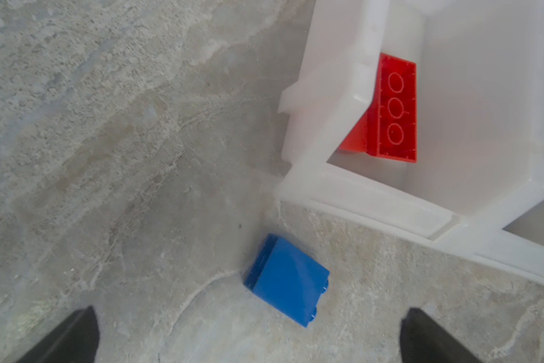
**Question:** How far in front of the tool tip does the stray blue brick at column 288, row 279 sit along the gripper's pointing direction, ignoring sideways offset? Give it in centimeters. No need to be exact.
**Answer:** 6 cm

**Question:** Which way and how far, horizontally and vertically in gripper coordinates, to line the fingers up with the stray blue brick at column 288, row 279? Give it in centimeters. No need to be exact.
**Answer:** 2 cm right, 5 cm down

